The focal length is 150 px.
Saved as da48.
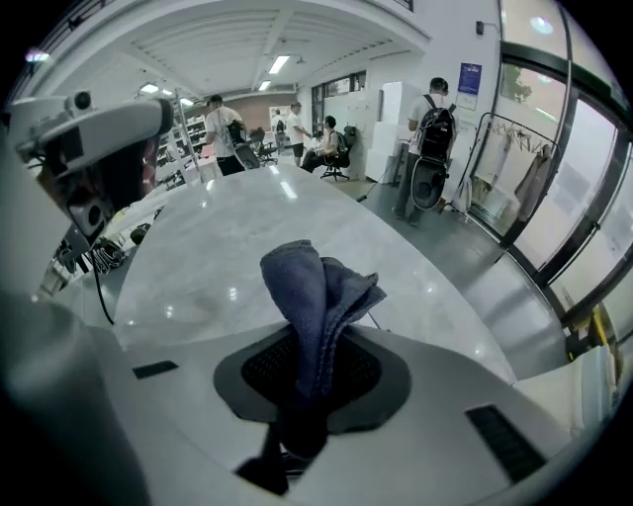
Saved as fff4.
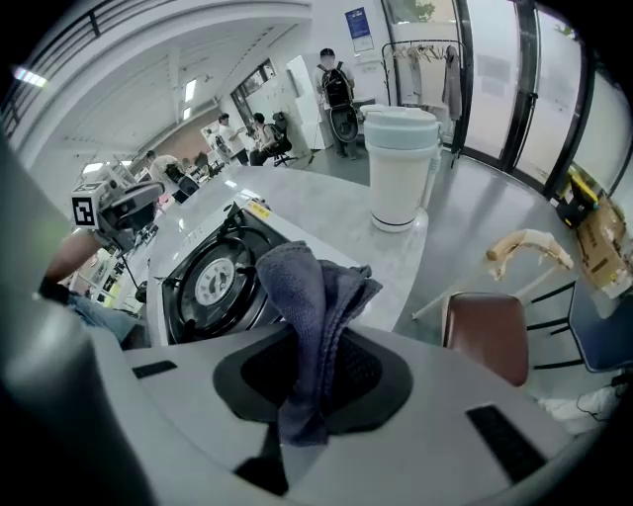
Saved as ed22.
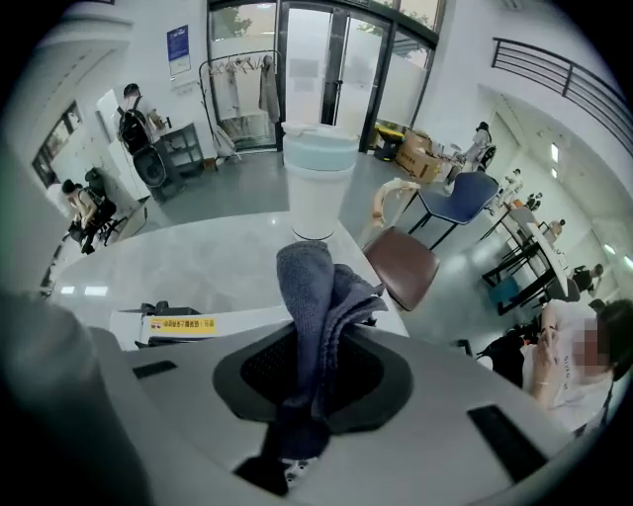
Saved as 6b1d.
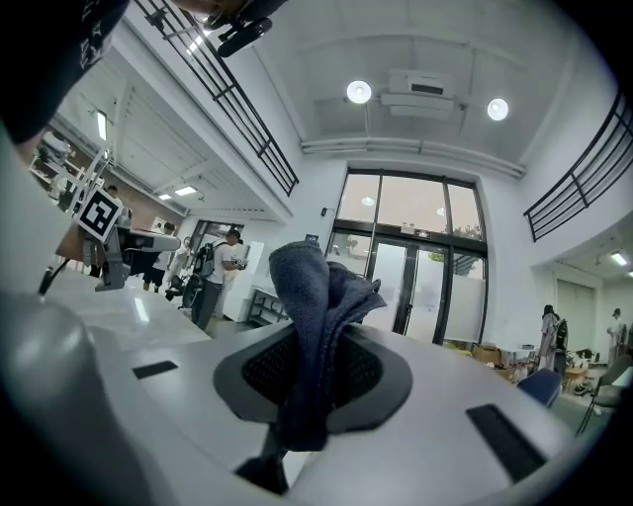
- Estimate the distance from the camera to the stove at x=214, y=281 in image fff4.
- 0.18 m.
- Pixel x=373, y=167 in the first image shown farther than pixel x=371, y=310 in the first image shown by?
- 2.14 m.
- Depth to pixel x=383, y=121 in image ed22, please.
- 2.06 m.
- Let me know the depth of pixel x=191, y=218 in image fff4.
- 0.54 m.
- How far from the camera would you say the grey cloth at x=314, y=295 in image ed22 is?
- 0.08 m.
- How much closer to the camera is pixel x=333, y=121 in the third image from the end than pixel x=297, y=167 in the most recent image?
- 2.09 m.
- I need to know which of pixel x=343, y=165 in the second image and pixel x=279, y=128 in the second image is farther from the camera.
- Pixel x=279, y=128 in the second image.
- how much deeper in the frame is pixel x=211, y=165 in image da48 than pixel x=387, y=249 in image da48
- 1.86 m.
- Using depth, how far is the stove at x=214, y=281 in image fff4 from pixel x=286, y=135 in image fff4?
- 3.44 m.
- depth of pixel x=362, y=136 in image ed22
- 2.29 m.
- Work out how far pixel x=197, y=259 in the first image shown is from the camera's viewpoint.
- 0.27 m.
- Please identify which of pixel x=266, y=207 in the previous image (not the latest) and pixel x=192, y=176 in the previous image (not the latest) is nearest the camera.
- Pixel x=266, y=207 in the previous image (not the latest).
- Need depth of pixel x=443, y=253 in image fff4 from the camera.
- 0.89 m.
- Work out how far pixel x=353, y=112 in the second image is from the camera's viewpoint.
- 1.57 m.
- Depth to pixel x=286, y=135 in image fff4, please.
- 2.63 m.
